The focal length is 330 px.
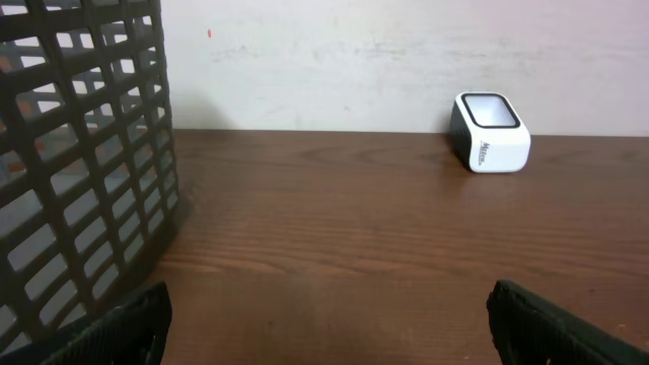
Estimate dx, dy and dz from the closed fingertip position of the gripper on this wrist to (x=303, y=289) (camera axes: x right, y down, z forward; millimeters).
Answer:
(-20, 63, 205)

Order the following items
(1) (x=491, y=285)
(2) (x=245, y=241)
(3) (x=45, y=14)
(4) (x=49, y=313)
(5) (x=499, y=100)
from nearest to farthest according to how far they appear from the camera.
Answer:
(3) (x=45, y=14), (4) (x=49, y=313), (1) (x=491, y=285), (2) (x=245, y=241), (5) (x=499, y=100)

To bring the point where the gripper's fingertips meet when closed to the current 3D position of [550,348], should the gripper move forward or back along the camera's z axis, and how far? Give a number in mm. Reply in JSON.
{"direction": "back", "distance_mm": 29}

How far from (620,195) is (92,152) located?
61.0 cm

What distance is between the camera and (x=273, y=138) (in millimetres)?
578

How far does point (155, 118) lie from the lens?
0.28m

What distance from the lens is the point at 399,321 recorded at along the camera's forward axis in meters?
0.27

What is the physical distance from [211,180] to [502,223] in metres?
0.38

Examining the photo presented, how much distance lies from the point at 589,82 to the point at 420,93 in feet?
0.96

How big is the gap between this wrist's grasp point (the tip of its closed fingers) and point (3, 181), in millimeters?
169

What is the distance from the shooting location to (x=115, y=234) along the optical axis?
0.783ft

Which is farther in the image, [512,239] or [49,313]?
[512,239]

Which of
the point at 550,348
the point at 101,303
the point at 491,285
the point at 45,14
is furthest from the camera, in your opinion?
the point at 491,285

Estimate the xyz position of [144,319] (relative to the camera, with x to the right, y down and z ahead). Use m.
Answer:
(-0.047, 0.035, 0.085)

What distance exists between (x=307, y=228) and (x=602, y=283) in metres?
0.30

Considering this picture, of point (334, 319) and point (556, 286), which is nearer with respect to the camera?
point (334, 319)

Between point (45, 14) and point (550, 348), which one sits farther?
point (45, 14)

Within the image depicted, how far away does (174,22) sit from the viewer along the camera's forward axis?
1.708 ft

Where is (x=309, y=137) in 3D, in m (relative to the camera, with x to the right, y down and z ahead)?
(-0.029, -0.082, 0.585)

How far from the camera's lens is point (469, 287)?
308 mm

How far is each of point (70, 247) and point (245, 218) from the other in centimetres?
19.9

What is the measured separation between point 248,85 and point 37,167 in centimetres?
43.0

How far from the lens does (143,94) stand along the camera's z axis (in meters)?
0.25

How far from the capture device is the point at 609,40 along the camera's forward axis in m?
0.52

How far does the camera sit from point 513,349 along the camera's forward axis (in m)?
0.08

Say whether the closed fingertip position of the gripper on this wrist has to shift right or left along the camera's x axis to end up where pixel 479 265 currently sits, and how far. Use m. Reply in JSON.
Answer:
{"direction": "right", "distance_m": 0.156}

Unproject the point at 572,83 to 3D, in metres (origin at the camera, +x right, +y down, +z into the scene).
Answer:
(0.424, -0.172, 0.560)
